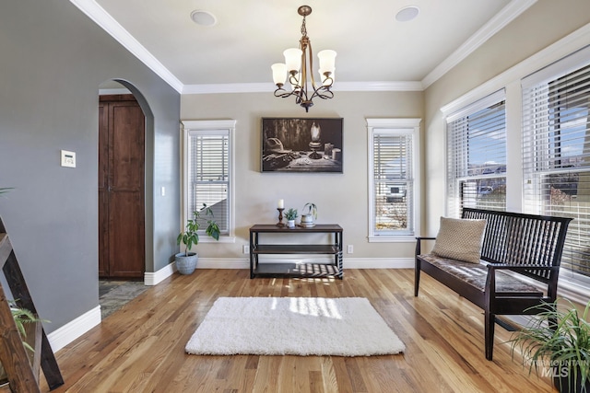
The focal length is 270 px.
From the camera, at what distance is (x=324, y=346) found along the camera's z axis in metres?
1.88

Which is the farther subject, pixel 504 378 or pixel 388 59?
pixel 388 59

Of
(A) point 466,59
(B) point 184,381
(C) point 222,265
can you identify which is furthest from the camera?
(C) point 222,265

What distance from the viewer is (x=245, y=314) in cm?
239

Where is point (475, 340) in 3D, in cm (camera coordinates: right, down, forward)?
(134, 107, 200)

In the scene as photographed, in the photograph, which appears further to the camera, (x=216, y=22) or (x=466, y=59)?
(x=466, y=59)

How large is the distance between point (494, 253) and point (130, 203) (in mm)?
4033

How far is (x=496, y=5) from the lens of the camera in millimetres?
2291

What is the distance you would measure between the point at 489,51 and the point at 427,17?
74 cm

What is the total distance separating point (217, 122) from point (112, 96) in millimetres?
1307

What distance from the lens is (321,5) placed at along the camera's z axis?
2.26 meters

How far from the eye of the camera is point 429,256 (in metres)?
2.69

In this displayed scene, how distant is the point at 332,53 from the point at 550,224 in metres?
2.05

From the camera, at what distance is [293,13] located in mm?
2361

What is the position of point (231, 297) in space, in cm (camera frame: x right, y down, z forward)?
(-66, 107, 282)

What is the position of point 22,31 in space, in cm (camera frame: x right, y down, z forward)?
(-172, -104, 169)

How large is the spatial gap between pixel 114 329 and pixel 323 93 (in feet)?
12.0

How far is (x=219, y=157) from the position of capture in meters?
3.99

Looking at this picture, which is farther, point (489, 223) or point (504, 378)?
point (489, 223)

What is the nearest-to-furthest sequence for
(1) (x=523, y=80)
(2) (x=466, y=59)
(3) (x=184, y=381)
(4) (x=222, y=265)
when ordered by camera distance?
1. (3) (x=184, y=381)
2. (1) (x=523, y=80)
3. (2) (x=466, y=59)
4. (4) (x=222, y=265)

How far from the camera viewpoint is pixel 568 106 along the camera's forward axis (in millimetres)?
1909

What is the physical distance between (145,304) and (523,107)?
3904mm

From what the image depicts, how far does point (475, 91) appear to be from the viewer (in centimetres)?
281
